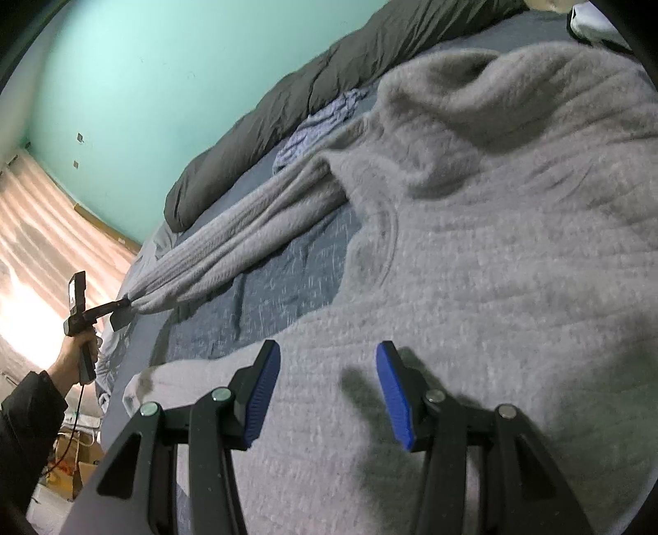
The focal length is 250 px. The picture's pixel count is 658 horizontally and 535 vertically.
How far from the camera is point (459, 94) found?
122mm

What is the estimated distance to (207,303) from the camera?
42.5 cm

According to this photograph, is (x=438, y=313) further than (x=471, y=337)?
Yes

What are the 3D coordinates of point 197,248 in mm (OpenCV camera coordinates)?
(-215, -61, 371)

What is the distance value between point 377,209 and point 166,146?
4.711ft

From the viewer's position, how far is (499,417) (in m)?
0.064

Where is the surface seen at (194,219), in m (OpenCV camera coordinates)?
(-0.639, -0.309, 1.050)

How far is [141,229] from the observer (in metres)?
1.487

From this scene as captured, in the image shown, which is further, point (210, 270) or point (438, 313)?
point (210, 270)

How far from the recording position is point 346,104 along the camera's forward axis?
543 millimetres

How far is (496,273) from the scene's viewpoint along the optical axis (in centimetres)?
12.5

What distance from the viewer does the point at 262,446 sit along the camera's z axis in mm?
166

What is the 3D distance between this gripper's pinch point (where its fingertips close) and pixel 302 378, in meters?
0.061

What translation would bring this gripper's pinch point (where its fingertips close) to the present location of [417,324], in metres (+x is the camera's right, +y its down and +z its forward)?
(0.050, -0.014, 0.015)

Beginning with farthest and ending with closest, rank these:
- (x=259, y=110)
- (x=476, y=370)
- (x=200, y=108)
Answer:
(x=200, y=108), (x=259, y=110), (x=476, y=370)

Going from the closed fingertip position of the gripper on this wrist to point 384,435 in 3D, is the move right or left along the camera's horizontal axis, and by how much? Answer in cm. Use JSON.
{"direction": "right", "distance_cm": 2.9}

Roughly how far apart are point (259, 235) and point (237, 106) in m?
1.008

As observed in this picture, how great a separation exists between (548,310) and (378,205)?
0.156 metres

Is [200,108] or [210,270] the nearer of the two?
[210,270]

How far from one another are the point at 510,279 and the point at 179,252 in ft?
1.491

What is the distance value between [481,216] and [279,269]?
231 millimetres

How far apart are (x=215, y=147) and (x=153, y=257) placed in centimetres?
69.9

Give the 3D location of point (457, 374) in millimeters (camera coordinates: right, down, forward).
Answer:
(65, 45, 113)

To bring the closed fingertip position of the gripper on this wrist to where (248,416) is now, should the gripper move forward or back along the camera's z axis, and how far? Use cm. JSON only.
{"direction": "back", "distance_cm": 5.4}

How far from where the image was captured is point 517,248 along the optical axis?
0.401ft

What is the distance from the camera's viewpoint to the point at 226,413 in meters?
0.074

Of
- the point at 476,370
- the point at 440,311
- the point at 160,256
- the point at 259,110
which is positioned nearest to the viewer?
the point at 476,370
